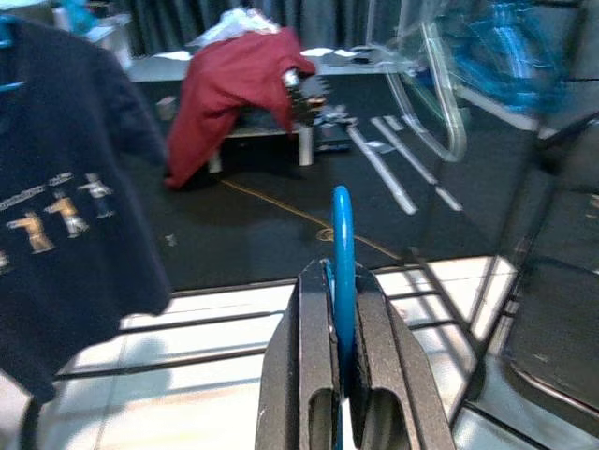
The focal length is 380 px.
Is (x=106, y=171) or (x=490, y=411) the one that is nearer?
(x=106, y=171)

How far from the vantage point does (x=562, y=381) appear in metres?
0.546

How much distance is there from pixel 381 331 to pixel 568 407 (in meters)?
0.608

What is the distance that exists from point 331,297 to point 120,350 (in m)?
1.046

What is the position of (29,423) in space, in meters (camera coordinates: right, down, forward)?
(-0.509, 0.387, 0.715)

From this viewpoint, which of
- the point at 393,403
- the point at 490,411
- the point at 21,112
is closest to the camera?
the point at 393,403

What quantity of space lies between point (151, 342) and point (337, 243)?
103.6 cm

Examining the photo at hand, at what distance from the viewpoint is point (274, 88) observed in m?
1.433

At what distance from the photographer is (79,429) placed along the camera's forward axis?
81.4 cm

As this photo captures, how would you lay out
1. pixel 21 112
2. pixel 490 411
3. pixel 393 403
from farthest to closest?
pixel 490 411 → pixel 21 112 → pixel 393 403

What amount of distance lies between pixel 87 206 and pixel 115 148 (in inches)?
3.92

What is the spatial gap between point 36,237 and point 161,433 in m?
0.510

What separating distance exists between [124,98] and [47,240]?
241 millimetres

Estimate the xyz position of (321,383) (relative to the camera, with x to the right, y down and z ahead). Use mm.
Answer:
(4, 29, 66)

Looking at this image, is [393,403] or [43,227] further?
[43,227]

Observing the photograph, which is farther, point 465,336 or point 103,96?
point 465,336

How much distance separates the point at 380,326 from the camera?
0.259ft

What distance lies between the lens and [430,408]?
0.067 m

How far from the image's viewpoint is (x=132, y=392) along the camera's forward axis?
88.0 cm

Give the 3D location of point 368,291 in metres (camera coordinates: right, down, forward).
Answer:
(0.016, 0.017, 0.088)

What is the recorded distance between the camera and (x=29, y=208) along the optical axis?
1.754 feet

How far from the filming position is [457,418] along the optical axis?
0.725m

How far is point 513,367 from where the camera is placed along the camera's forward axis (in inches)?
22.09
